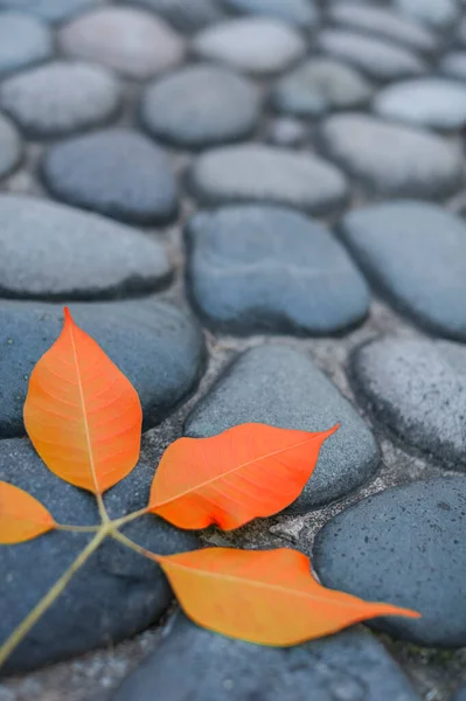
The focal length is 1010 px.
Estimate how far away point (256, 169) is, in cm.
50.4
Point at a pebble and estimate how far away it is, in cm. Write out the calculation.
Pixel: (266, 670)
Opposite edges: (131, 674), (402, 672)
Apparent size = √((402 - 131)² + (674 - 672)²) = 271 px
Real size ≈ 7.8 cm
Depth = focal length · real size / apparent size = 1010 · 7.8 / 271 = 29.1 cm
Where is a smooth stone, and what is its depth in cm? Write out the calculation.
Pixel: (297, 409)
Opposite edges: (227, 372), (374, 472)
Apparent size = √((374 - 227)² + (472 - 372)²) = 178 px
Real size ≈ 6.5 cm
Depth = focal length · real size / apparent size = 1010 · 6.5 / 178 = 36.9 cm
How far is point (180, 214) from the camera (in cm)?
48.4
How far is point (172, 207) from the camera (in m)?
0.47
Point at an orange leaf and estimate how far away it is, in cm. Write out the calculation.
Pixel: (264, 595)
Opposite edges: (154, 557), (418, 616)
Apparent size = √((418 - 154)² + (616 - 557)²) = 271 px
Real size ≈ 7.8 cm
Depth = focal length · real size / apparent size = 1010 · 7.8 / 271 = 29.1 cm
